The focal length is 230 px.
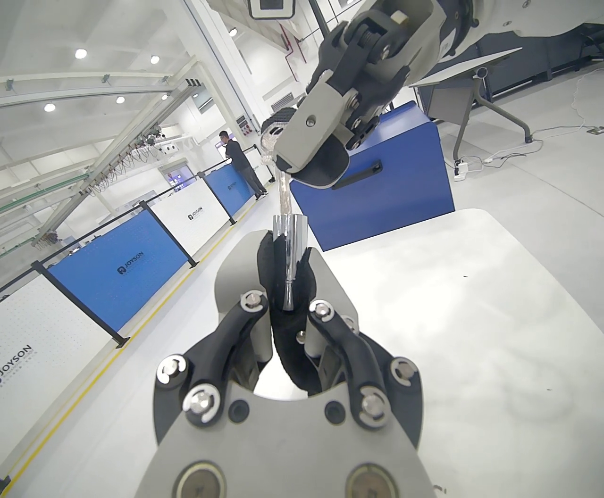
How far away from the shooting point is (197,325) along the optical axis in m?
2.066

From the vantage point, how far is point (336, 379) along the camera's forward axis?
0.077m

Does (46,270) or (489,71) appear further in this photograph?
(46,270)

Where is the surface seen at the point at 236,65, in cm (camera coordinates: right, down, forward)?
(-102.4, -365.7, 421.8)

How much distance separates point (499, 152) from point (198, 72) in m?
5.217

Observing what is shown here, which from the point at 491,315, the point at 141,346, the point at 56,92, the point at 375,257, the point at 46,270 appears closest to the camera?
the point at 491,315

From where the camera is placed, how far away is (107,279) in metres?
3.187

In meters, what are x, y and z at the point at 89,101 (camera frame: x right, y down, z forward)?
(-3.736, -2.863, 3.894)

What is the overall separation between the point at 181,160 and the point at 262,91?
9.333ft

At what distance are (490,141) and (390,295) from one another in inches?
109.82

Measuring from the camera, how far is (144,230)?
144.25 inches

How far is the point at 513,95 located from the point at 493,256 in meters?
4.299

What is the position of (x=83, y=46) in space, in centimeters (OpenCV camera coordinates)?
(-318.0, -320.4, 305.5)

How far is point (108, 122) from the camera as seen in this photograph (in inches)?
181.04

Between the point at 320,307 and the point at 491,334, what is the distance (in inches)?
13.18

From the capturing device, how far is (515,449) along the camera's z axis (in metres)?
0.187

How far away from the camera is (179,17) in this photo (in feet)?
11.665

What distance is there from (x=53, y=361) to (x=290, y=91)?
7349 mm

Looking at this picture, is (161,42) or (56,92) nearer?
(56,92)

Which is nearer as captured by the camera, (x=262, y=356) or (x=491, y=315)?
(x=262, y=356)

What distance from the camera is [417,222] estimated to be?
614mm

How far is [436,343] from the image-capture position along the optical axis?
31.5 cm

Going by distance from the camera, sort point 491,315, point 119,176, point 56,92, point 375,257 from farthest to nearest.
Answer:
point 119,176
point 56,92
point 375,257
point 491,315
